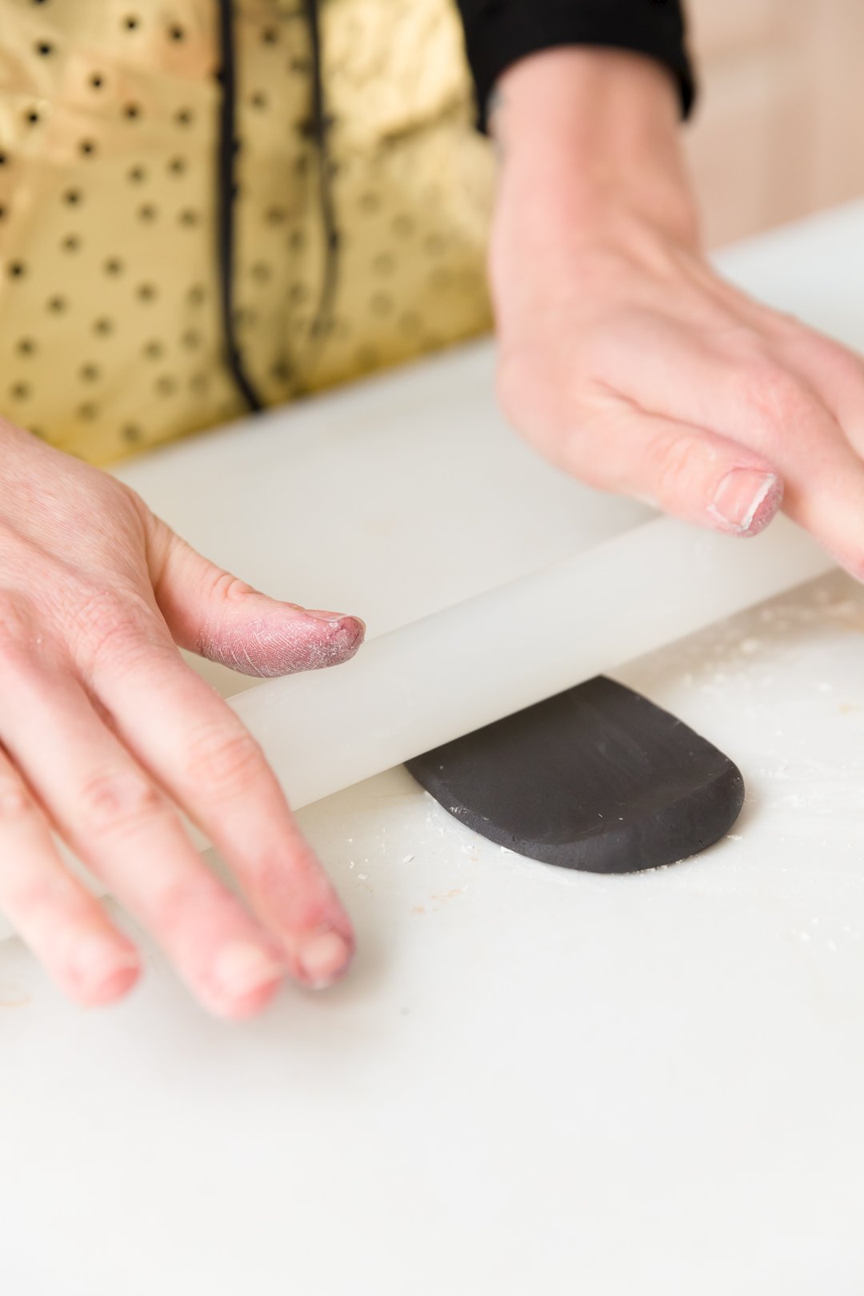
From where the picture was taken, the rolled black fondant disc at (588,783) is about 391 mm away.
